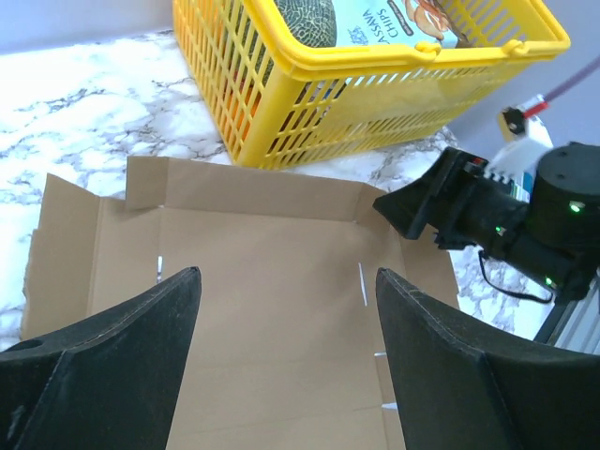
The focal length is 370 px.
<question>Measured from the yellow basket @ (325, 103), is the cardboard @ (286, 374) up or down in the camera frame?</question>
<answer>down</answer>
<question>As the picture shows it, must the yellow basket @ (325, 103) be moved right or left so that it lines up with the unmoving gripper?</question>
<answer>left</answer>
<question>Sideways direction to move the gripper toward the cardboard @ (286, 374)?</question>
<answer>left</answer>
